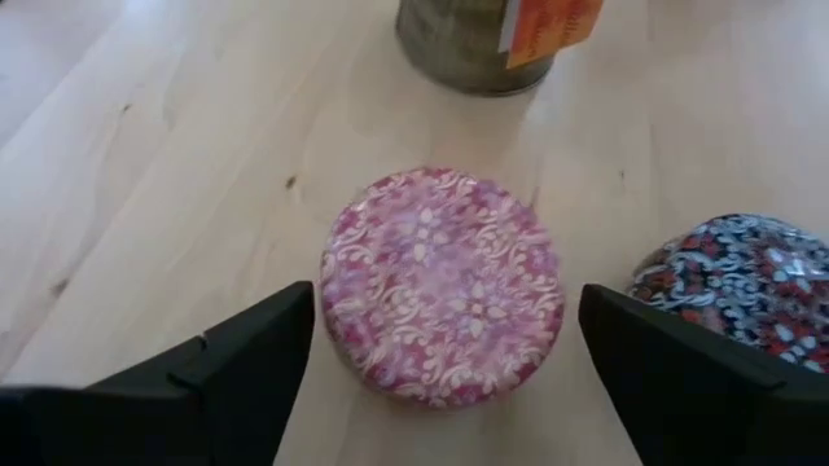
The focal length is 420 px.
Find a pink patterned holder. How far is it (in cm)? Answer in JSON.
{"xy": [441, 280], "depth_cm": 10.2}
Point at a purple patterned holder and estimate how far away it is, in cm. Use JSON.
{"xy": [738, 280], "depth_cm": 11.1}
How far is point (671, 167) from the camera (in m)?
0.18
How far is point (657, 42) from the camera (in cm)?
21.7
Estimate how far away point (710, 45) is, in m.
0.22
